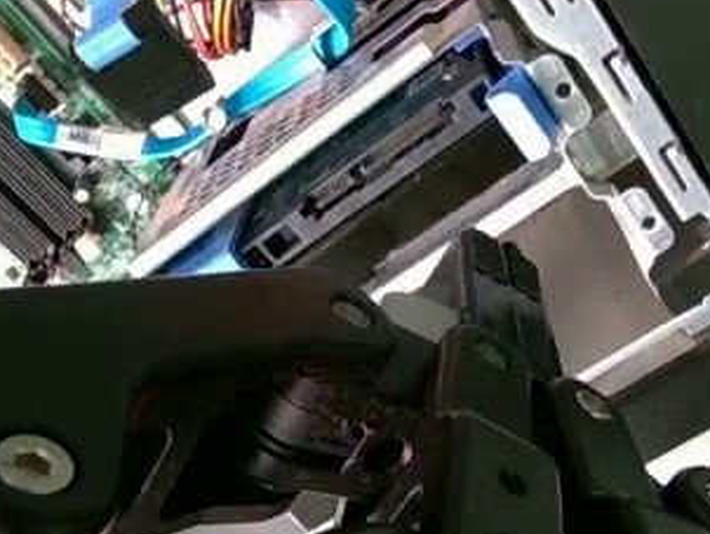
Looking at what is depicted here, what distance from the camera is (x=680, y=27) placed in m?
0.17

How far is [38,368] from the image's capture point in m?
0.08

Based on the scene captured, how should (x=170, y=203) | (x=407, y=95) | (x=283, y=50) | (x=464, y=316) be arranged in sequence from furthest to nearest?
1. (x=283, y=50)
2. (x=170, y=203)
3. (x=407, y=95)
4. (x=464, y=316)

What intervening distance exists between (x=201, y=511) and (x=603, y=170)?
0.431 ft

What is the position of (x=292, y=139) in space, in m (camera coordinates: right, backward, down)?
(-0.013, -0.210, -0.028)

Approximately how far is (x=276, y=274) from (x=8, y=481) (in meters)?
0.05

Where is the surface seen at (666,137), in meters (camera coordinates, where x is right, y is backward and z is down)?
(0.062, -0.183, -0.025)

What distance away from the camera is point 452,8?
224mm

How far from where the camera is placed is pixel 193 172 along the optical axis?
27.5cm

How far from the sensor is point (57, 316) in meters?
0.09

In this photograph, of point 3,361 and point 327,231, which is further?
point 327,231

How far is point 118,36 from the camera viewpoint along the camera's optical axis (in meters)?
0.13

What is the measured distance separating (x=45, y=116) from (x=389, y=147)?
0.14 meters

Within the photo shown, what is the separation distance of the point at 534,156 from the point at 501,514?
0.12m

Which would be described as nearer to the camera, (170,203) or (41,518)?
(41,518)

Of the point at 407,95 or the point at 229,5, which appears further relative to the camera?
the point at 229,5

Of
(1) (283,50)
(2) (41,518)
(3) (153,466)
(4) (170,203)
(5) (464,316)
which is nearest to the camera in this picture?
(2) (41,518)

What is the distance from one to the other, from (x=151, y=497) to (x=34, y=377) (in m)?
0.02

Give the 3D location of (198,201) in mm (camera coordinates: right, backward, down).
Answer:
(-37, -231, -15)

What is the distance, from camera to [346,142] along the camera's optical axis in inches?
8.28

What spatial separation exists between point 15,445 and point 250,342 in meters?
0.03

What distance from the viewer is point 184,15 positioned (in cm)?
27.6

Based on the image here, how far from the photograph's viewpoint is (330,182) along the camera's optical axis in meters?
0.21
